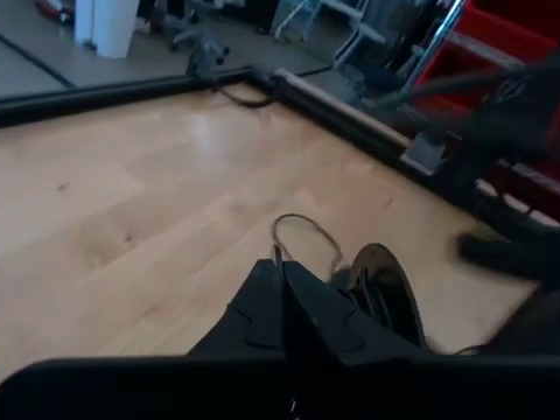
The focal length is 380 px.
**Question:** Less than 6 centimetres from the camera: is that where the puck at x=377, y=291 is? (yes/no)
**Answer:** No

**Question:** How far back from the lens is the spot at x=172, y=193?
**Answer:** Approx. 32.9 centimetres

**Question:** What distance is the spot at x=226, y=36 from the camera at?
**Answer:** Approx. 385.8 centimetres

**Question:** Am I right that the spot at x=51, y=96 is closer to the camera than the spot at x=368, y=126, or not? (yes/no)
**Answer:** Yes

